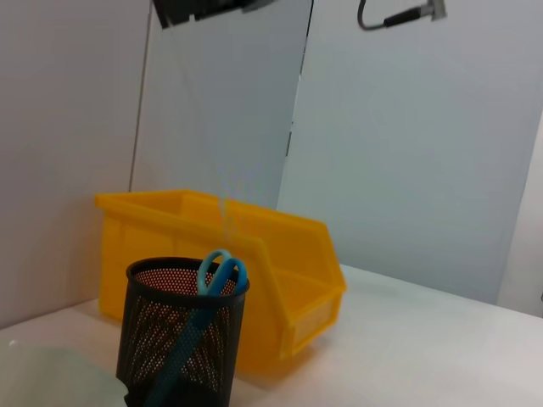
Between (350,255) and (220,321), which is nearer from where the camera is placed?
(220,321)

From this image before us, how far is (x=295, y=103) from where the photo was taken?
2.997 ft

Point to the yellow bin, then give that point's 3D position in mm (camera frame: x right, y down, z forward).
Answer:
(280, 255), at (15, 54, 548)

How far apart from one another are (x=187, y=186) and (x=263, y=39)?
0.259m

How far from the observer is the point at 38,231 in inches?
18.55

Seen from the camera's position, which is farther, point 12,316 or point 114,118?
point 114,118

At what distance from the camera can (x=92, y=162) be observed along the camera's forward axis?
0.511 m

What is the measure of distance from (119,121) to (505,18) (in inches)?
25.09

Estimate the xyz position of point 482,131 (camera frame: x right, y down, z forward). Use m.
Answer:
(0.353, -0.121, 0.850)

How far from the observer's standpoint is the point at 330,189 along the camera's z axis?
3.014 ft

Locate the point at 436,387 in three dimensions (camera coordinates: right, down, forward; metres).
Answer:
(0.156, 0.167, 0.478)

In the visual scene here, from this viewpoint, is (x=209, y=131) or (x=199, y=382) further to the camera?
(x=209, y=131)

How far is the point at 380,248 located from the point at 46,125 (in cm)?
62.1

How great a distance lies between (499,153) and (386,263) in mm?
258

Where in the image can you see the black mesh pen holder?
(182, 331)

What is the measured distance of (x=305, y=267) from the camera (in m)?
0.536

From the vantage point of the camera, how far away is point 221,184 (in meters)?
0.743

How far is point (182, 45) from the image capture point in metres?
0.596

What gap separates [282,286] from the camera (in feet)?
1.786
